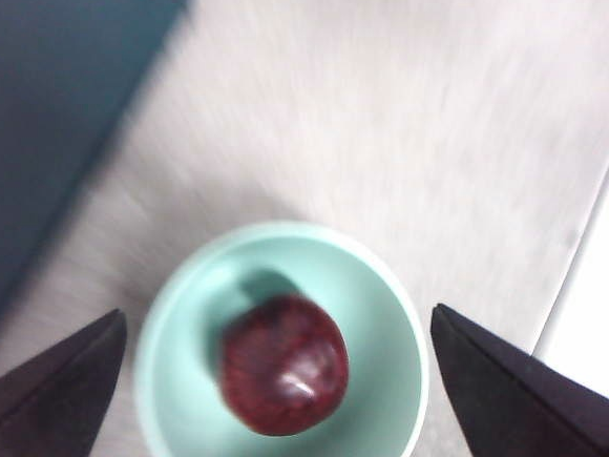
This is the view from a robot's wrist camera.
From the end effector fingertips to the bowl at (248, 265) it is 12.2 cm.
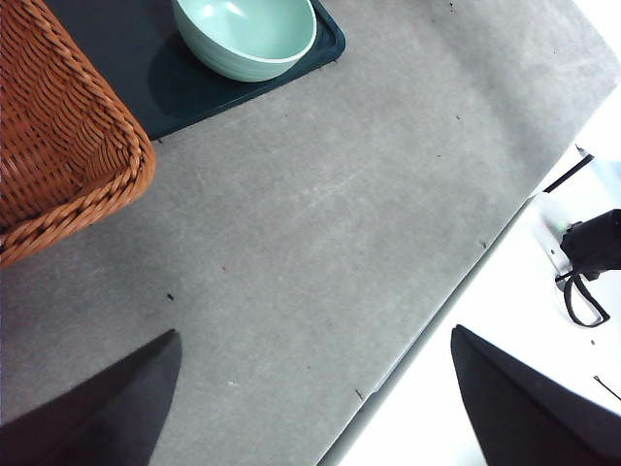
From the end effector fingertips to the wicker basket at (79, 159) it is 24.1 cm.
